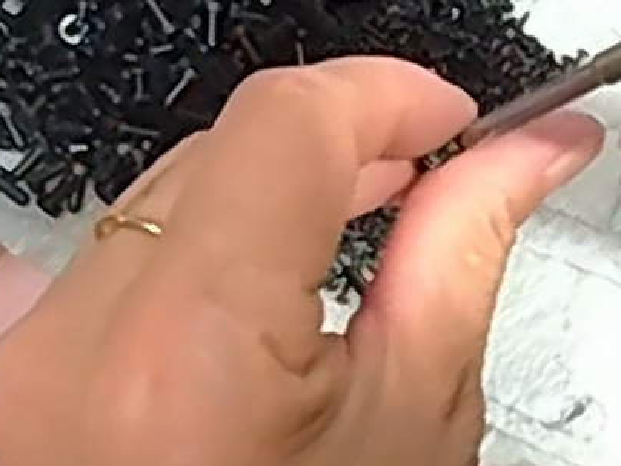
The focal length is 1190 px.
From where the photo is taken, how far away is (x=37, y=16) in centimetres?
33.1

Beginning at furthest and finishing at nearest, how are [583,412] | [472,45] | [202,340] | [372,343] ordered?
[472,45] → [583,412] → [372,343] → [202,340]

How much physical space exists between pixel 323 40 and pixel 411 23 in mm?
28

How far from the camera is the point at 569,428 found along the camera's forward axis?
298 millimetres

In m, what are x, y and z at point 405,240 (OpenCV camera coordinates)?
(0.014, 0.001, 0.174)

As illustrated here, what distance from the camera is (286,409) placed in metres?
0.135

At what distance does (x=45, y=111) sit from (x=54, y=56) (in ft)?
0.055

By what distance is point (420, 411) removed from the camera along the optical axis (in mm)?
161

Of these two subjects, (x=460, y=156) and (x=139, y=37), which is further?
(x=139, y=37)

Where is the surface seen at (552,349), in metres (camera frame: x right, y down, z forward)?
(0.062, 0.030, 0.305)

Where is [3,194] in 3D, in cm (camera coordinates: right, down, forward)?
(-8.4, -1.0, 32.1)

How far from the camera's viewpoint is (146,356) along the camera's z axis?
0.133 meters

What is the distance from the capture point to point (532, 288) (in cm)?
31.0

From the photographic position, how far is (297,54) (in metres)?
0.310

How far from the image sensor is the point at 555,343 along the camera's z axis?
30.6 centimetres

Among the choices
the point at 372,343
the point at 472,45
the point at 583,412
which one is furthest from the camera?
the point at 472,45

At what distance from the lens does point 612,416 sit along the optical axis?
0.300 metres

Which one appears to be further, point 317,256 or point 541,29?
point 541,29

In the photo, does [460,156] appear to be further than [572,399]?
No

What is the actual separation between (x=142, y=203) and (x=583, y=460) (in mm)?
175

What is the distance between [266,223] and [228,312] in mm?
12

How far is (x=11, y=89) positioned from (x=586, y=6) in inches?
6.51

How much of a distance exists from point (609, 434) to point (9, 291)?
0.506ft
